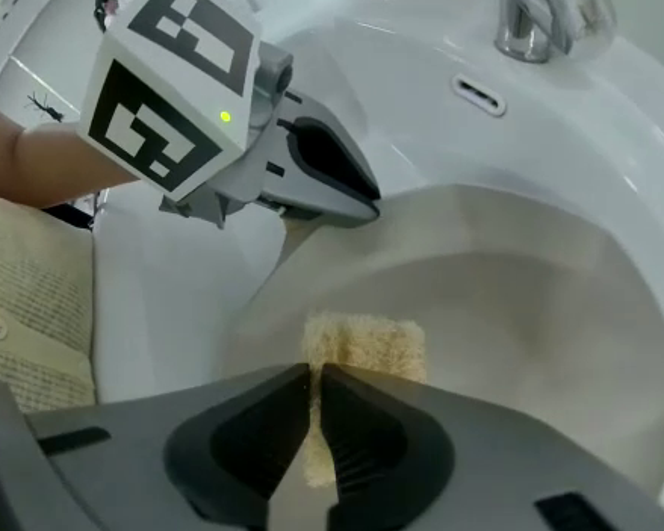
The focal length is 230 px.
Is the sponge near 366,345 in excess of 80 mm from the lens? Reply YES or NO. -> YES
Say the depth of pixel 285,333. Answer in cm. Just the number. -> 21.1
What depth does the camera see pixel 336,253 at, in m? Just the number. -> 0.213
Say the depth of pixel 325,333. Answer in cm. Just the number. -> 12.6
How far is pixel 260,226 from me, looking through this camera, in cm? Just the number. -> 27.7
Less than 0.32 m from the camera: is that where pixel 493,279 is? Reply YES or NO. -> YES
